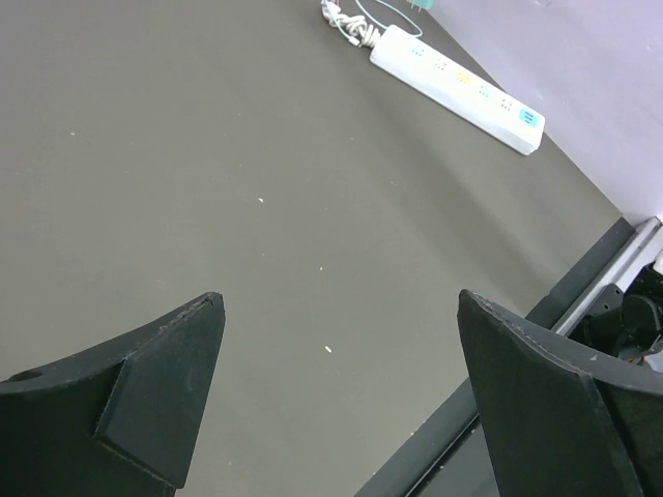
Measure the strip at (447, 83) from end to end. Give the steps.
Real size: about 30.5 cm
Edge pixels: (377, 40), (540, 141)
Apparent size = sqrt((540 - 377)^2 + (141 - 40)^2) = 192 px
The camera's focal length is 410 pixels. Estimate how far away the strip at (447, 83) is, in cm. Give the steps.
Distance from the camera = focal length * real size / apparent size = 410 * 30.5 / 192 = 65.1 cm
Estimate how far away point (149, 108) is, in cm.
48.2
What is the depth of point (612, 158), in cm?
69.4
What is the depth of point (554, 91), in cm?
71.2
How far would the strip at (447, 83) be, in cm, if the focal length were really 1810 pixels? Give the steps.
Distance from the camera = focal length * real size / apparent size = 1810 * 30.5 / 192 = 287.5 cm
